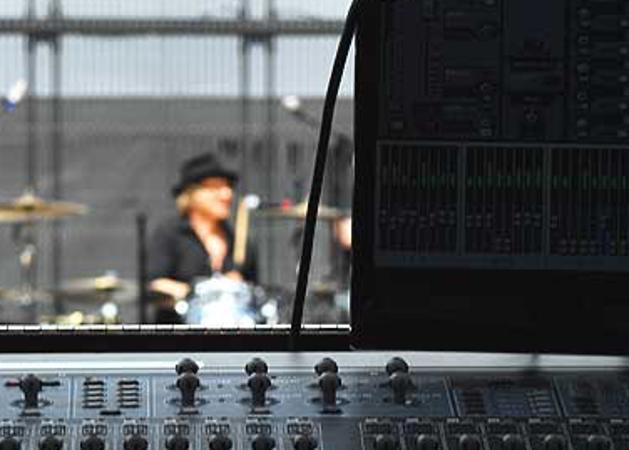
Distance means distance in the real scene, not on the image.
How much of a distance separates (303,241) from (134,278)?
10.6 m

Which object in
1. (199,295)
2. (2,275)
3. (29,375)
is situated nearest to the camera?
(29,375)

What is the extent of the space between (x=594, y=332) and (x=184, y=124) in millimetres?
10701

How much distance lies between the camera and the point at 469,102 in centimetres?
144

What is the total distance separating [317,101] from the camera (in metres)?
11.7

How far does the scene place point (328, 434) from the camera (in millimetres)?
1284

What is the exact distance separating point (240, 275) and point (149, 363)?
759 cm

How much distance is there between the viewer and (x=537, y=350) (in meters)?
1.43

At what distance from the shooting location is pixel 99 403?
131cm

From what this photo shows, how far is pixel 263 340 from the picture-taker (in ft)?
4.68

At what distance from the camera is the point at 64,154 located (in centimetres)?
1211

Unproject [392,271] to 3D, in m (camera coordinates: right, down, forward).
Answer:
(0.06, 0.04, 1.45)

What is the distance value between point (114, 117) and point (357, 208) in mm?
10738

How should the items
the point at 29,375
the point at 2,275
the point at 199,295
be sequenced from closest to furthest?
1. the point at 29,375
2. the point at 199,295
3. the point at 2,275

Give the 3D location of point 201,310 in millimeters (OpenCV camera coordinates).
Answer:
(-489, 370, 8054)

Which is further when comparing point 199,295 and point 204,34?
point 204,34

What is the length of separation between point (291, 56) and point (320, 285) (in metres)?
2.76

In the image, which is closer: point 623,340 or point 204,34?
point 623,340

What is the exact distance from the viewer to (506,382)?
1381 mm

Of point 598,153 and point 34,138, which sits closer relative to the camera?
point 598,153

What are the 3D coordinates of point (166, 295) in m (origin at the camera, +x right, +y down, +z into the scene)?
(-0.70, 0.33, 8.83)

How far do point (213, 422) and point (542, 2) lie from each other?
1.38 feet

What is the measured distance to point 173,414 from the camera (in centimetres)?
130
